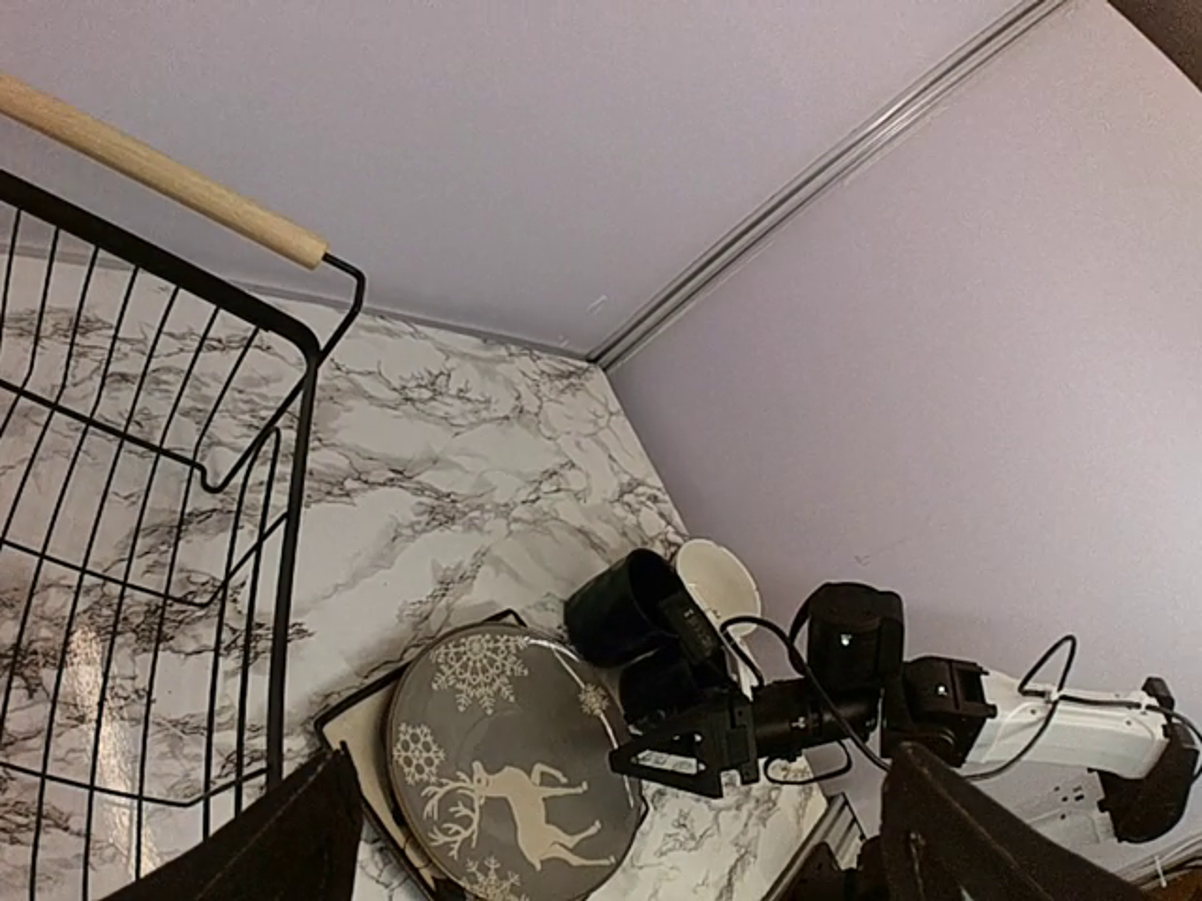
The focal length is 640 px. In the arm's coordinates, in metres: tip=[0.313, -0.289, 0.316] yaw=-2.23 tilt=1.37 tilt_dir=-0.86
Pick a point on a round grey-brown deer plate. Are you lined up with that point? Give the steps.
Round grey-brown deer plate: pixel (502, 731)
Spot straight below the gripper: (208, 882)
Offset right in the image: about 0.169 m
Offset up in the image: about 0.164 m
Image right, in the arm's axes = (cos(yaw), sin(yaw)) = (cos(-2.23), sin(-2.23)) = (-0.612, -0.790)
Image up, in the arm's axes = (-sin(yaw), cos(yaw)) = (0.790, -0.612)
Move = offset right * image right + offset up * image up = 0.169 * (-0.612, -0.790) + 0.164 * (0.790, -0.612) = (0.026, -0.234) m
Goal = tip + move = (0.313, -0.289) + (0.026, -0.234) = (0.339, -0.523) m
Distance to move = sqrt(0.026^2 + (-0.234)^2) = 0.235 m
Lined up (within 0.02 m)? 0.235 >= 0.02, so no
